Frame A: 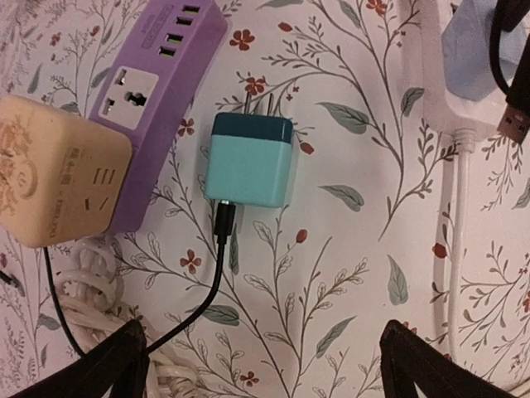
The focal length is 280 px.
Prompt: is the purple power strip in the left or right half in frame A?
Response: left

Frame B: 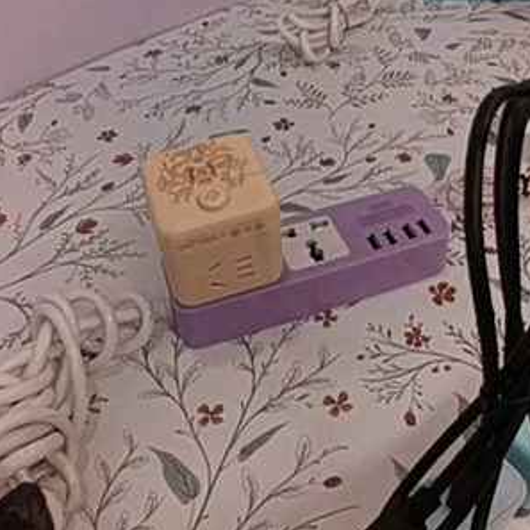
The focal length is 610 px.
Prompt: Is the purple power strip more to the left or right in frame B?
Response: right

